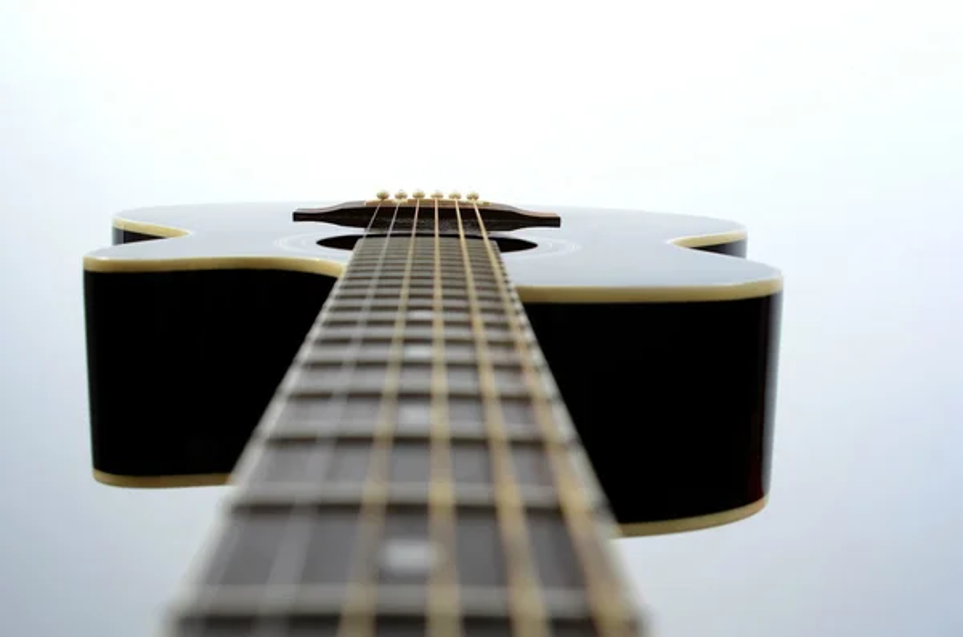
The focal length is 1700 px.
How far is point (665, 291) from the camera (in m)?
0.638
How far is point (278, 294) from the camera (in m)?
0.700
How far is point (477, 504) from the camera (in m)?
0.419
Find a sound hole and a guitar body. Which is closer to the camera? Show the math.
Sound hole: at (498, 239), depth ≈ 80.9 cm
Guitar body: at (580, 296), depth ≈ 63.4 cm
Compare the depths: 63.4 < 80.9
Closer to the camera: guitar body
